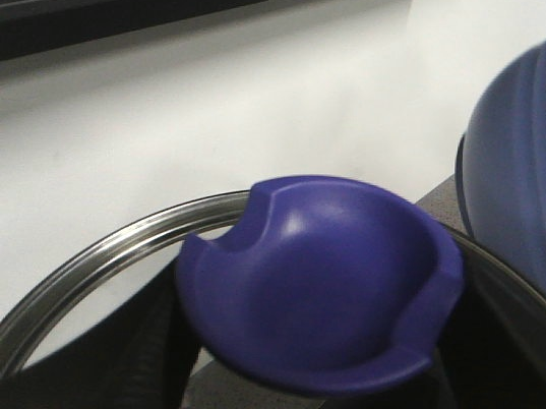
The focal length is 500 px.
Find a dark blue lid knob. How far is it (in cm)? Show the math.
Pixel: (320, 281)
Endpoints: (213, 239), (438, 337)
Size in pixels = √((438 − 213)² + (337 − 239)²) = 245 px
Physical size ≈ 5.0 cm
Distance = focal length × physical size ÷ size in pixels = 500 × 5.0 ÷ 245 = 10.2 cm
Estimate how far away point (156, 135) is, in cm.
33.7
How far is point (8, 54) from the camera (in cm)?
20.5
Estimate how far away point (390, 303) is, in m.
0.102
